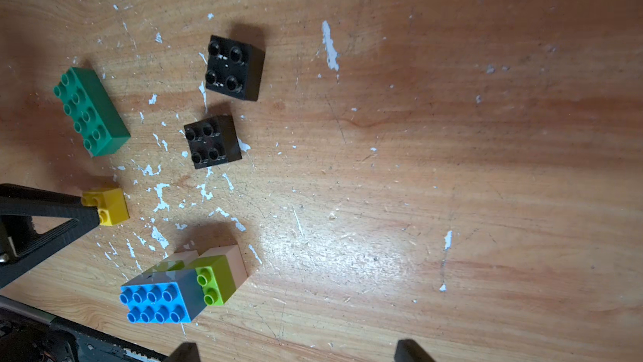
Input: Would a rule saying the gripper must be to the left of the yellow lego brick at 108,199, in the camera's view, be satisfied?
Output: no
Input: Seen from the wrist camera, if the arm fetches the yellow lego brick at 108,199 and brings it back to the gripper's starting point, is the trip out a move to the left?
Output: yes
